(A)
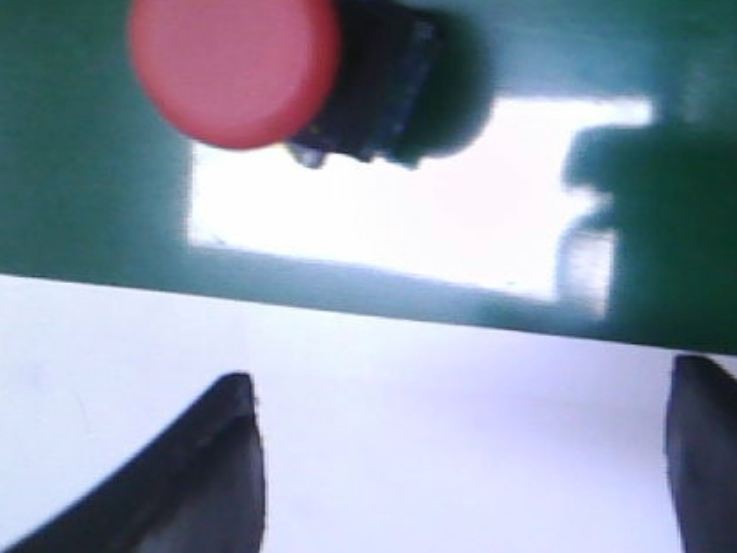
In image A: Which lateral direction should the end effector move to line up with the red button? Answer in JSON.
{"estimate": "left"}
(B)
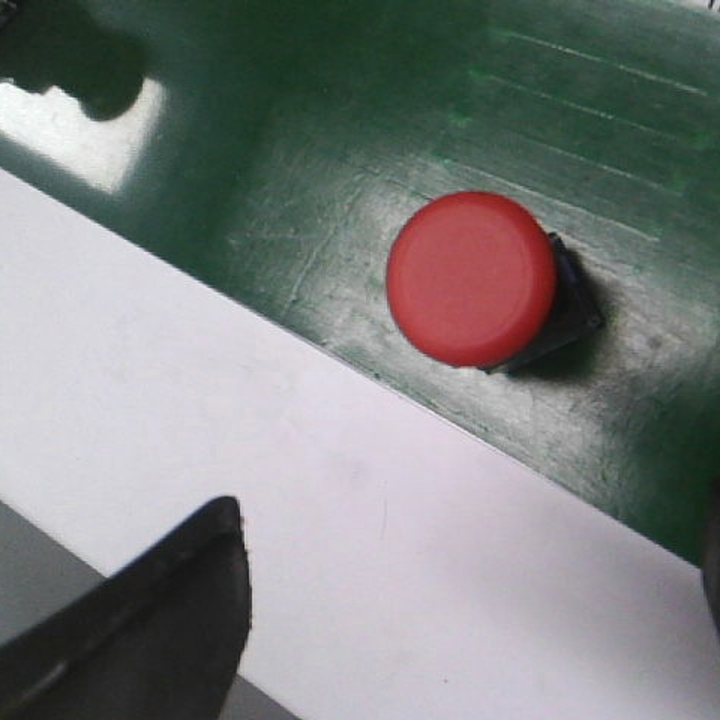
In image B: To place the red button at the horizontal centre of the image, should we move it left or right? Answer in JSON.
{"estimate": "left"}
